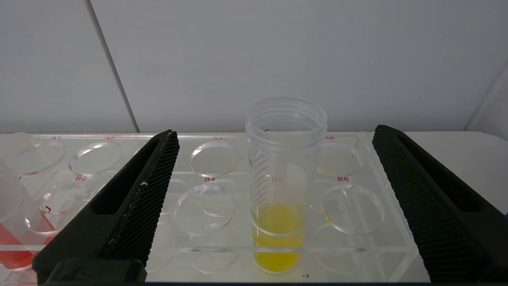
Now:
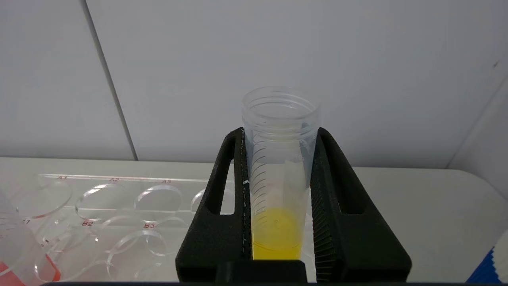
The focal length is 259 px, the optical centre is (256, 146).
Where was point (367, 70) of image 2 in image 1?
[375, 21]
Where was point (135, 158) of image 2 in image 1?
[137, 130]
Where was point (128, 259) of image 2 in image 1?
hidden
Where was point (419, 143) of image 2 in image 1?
[433, 104]
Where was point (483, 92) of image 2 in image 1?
[506, 41]
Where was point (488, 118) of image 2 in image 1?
out of view
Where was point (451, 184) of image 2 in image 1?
[468, 145]
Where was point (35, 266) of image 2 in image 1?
[27, 220]
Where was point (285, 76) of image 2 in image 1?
[286, 32]
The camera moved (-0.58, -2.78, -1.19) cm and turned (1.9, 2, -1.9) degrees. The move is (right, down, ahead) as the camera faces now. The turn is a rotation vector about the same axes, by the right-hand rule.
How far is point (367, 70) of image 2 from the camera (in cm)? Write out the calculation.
Same point in image 1: (375, 21)
Lens distortion: small
Without the rotation = (375, 21) rotated by (-1.9, -2, 1.9) degrees = (366, 37)
Disparity in y = 37 - 70 = -33 px
Pixels from centre = 37 - 146 = -109 px
Depth = (focal length * move down - pixels from centre * move ahead) / disparity = (259 * (-2.78) - (-109) * (-1.19)) / (-33) = (-720.02 - 129.71) / (-33) = -849.73 / (-33) = 25.7 cm
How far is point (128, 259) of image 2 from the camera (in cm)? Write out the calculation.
Same point in image 1: hidden, so can't triangulate
Depth by eye ~ 20.1 cm
